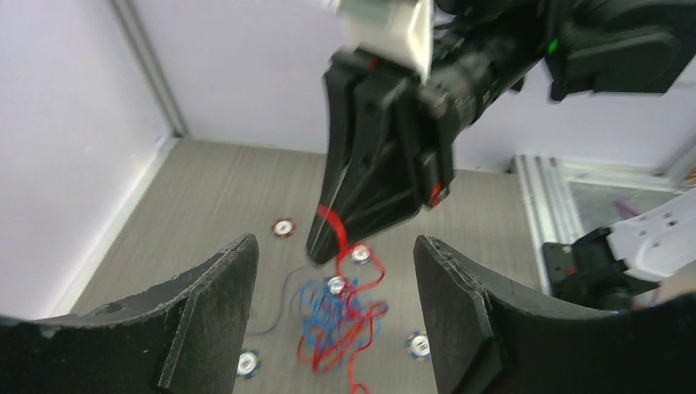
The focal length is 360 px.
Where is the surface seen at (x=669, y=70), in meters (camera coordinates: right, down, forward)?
(0.186, -0.074, 0.203)

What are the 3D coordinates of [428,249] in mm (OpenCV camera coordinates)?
(29, 18, 128)

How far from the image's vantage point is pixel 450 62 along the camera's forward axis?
209 mm

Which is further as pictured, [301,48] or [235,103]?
[235,103]

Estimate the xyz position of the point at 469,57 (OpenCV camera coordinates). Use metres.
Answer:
(0.073, -0.084, 0.211)

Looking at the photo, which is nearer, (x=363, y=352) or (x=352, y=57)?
(x=352, y=57)

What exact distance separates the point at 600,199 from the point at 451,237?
1.008 ft

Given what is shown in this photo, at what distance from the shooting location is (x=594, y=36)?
19.9 centimetres

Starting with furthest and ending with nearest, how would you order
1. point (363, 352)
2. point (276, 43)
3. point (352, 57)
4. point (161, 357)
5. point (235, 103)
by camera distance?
1. point (235, 103)
2. point (276, 43)
3. point (363, 352)
4. point (352, 57)
5. point (161, 357)

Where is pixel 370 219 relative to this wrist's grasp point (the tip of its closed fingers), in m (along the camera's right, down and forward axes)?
(0.018, -0.004, 0.084)

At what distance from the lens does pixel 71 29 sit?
1.666 feet

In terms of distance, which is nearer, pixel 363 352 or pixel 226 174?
pixel 363 352

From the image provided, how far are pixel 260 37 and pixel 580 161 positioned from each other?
2.174ft

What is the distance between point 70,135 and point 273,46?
0.344 metres

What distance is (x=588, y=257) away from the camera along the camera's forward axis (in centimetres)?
45.0

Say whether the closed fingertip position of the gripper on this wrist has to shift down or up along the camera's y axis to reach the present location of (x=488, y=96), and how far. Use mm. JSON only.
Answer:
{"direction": "up", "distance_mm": 82}

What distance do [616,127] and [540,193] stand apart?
0.180 metres

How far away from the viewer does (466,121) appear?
0.714 feet

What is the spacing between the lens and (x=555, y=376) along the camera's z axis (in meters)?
0.058

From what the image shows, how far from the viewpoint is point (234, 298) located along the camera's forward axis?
11.4cm

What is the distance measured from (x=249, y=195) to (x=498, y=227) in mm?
452

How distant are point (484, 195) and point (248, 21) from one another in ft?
1.701

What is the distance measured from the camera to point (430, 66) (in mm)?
207

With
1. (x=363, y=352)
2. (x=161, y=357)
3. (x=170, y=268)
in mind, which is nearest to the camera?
(x=161, y=357)

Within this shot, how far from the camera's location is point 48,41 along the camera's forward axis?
47.6 centimetres

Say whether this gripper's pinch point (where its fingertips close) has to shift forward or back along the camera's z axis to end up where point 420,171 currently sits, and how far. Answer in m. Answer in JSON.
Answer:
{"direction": "forward", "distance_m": 0.064}

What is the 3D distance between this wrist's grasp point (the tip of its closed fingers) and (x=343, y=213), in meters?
0.067
